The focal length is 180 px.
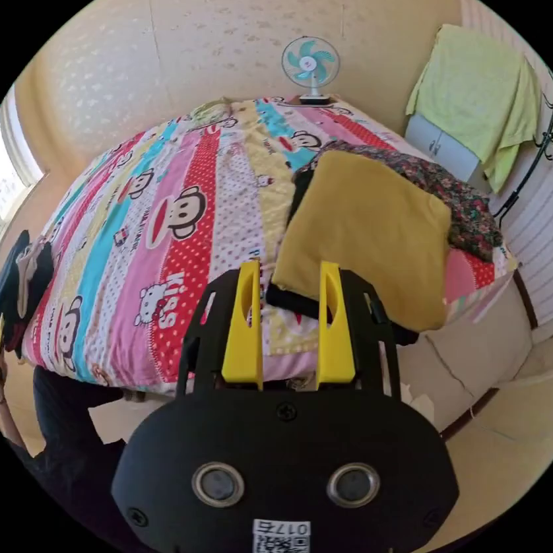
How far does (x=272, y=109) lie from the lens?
3.031 ft

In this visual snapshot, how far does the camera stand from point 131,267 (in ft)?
1.27

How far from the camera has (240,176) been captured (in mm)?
516

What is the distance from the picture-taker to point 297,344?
28.1cm

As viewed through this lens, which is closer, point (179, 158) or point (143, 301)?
point (143, 301)

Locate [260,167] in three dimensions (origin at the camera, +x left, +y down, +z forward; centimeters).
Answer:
(5.5, -34.7, 52.9)

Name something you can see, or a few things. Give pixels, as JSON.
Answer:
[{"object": "pale green cloth", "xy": [481, 99]}, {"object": "folded mustard-brown garment", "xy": [367, 231]}, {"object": "small teal fan", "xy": [309, 65]}]

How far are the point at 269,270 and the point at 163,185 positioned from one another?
0.56 metres

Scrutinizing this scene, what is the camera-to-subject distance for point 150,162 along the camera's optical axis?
68.5 centimetres

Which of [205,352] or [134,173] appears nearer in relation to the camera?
[205,352]

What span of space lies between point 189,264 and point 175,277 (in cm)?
4.1

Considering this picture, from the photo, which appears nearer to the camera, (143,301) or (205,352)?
(205,352)

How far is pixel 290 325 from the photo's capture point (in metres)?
0.29

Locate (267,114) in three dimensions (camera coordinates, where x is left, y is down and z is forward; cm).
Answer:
(6.9, -97.7, 86.4)

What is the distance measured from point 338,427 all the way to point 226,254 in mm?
371

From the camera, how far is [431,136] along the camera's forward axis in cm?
106.0

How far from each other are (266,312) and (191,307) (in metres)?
0.14

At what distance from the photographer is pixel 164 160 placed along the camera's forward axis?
0.68m
